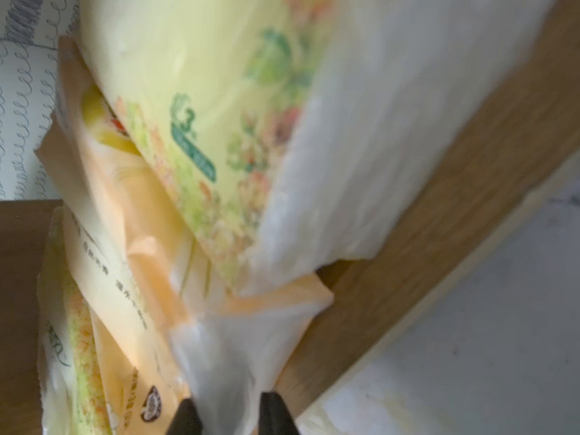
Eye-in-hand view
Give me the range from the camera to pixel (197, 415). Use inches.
Approximately 3.3 in.

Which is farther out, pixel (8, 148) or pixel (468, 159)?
Pixel (8, 148).

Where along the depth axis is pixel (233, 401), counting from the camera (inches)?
Approximately 3.3 in.

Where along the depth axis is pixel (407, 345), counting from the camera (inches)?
Approximately 4.2 in.

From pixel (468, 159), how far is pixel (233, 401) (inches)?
Approximately 2.8 in.

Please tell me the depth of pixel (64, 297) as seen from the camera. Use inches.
Approximately 5.8 in.

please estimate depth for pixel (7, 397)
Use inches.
Approximately 7.1 in.

